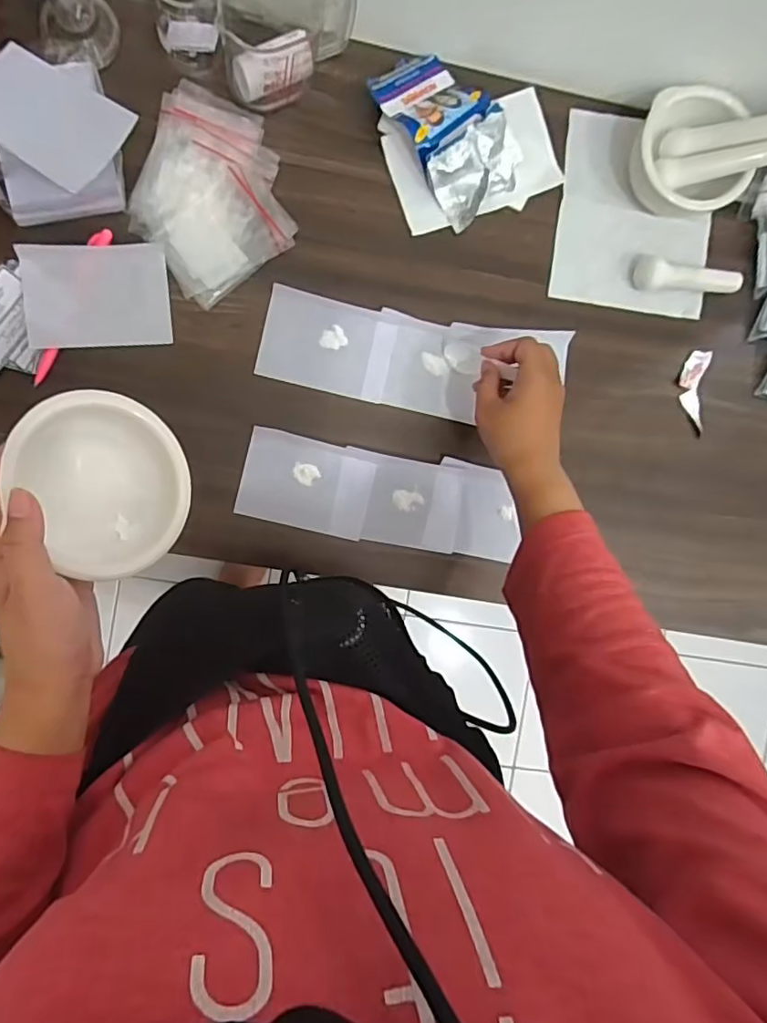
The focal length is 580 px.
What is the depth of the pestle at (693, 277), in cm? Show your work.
Edges: (629, 271), (743, 283)
Real size ≈ 9.9 cm
Size in the image = √((743 - 629)² + (283 - 271)²) = 115 px
Depth = focal length · real size / size in the image = 580 · 9.9 / 115 = 49.9 cm
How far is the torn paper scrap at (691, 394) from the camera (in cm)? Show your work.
Edges: (709, 350), (699, 436)
Real size ≈ 7.8 cm
Size in the image = √((709 - 699)² + (436 - 350)²) = 87 px
Depth = focal length · real size / size in the image = 580 · 7.8 / 87 = 52.0 cm
